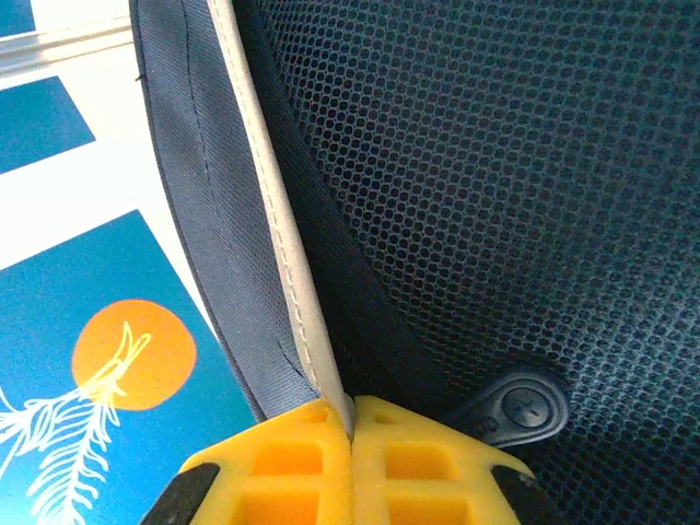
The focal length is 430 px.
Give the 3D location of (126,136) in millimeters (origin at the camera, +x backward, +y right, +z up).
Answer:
(-635, -330, 188)

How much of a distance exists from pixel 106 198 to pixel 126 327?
18.9cm

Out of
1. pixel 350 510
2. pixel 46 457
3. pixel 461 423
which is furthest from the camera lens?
pixel 46 457

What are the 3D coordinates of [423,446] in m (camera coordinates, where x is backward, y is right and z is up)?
(-0.071, 0.013, -0.030)

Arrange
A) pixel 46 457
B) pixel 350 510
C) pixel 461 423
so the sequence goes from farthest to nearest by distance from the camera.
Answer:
pixel 46 457
pixel 461 423
pixel 350 510

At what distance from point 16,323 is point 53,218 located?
14.6cm

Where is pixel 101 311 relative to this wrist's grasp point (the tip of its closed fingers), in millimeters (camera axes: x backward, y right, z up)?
(-511, -351, -35)

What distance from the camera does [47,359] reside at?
0.569 m

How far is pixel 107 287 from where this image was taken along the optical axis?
611mm

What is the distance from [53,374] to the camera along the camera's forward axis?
0.572m

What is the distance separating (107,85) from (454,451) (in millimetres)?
730

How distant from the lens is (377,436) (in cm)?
7.2

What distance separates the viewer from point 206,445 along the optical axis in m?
0.663

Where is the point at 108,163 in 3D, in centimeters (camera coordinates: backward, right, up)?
(-62.2, -34.9, 14.4)

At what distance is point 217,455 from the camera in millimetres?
65

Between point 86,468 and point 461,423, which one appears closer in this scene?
point 461,423

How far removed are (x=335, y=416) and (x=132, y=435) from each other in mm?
657

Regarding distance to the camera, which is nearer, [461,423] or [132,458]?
[461,423]

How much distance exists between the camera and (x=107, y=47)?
61.7cm

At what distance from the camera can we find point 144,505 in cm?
61.6

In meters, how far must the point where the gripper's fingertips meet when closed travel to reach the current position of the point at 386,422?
0.018

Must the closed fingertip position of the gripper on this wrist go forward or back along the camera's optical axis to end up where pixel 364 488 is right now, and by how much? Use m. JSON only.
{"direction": "back", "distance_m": 0.036}

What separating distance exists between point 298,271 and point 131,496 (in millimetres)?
687

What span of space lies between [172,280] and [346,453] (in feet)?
2.120

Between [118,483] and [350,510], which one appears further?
[118,483]

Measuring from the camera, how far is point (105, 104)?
2.047 ft

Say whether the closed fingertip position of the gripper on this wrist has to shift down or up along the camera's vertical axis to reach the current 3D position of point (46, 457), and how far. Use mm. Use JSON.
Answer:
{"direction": "down", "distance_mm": 224}
